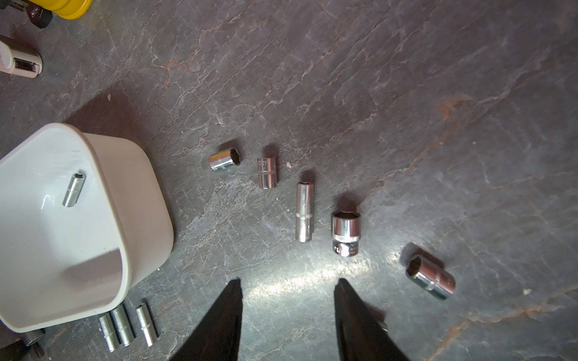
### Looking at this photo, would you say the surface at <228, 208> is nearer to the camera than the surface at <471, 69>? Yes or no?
no

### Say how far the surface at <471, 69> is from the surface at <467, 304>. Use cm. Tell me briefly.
Roughly 16.5 cm in a straight line.

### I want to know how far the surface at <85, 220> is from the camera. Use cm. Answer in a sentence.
It's roughly 27.0 cm from the lens.

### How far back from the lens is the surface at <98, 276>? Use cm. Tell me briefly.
Depth: 27.1 cm.

